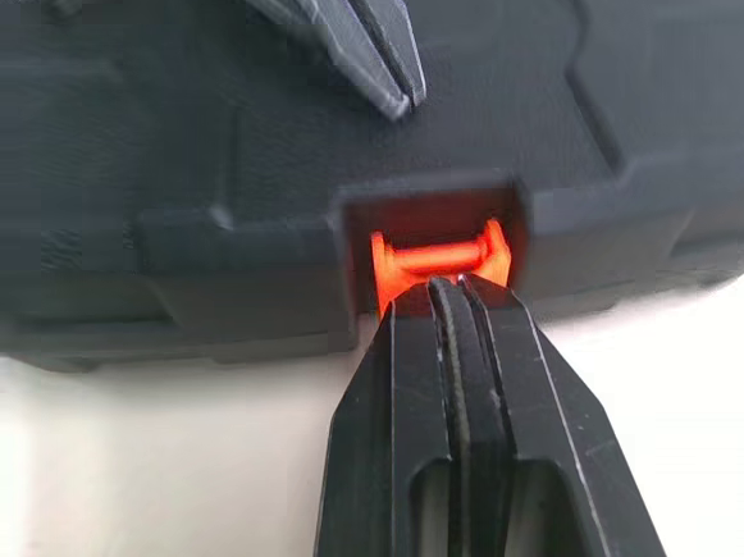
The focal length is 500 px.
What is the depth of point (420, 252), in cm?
9.7
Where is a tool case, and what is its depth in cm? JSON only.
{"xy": [200, 182], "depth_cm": 9.2}
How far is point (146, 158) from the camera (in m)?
0.095
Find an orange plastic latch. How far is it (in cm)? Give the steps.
Position in the image: (484, 256)
Edges: (376, 274), (510, 258)
Apparent size = sqrt((510 - 376)^2 + (274 - 258)^2) = 135 px
Physical size: about 2.6 cm
Distance from the camera = focal length * physical size / apparent size = 500 * 2.6 / 135 = 9.6 cm
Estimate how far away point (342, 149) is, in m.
0.096
